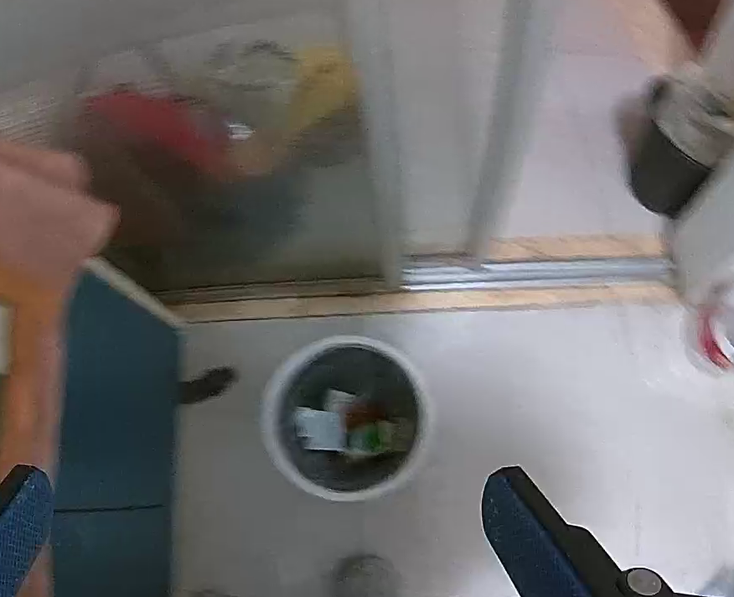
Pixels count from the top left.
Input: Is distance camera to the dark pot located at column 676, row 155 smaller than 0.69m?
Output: No
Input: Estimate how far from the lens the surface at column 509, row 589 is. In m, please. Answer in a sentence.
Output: The z-distance from the camera to the surface at column 509, row 589 is 0.856m.
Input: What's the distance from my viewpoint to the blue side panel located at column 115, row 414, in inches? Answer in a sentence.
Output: Looking through the camera, the blue side panel located at column 115, row 414 is about 27.0in away.
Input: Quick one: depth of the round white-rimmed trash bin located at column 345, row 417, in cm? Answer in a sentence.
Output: The distance from the camera to the round white-rimmed trash bin located at column 345, row 417 is 89.5cm.
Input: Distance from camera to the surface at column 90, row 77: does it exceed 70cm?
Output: No
